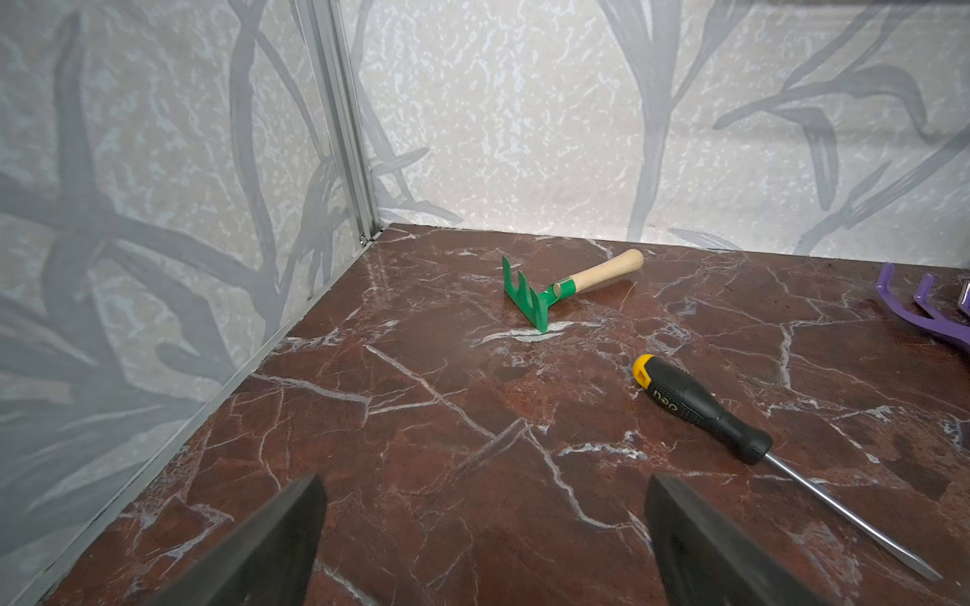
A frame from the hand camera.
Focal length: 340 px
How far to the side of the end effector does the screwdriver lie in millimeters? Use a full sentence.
The side offset from the fingertips to the screwdriver works out to 131 mm right.
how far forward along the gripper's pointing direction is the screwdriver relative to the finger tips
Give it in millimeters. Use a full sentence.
The screwdriver lies ahead of the gripper tips, along the gripper axis, by 118 mm.
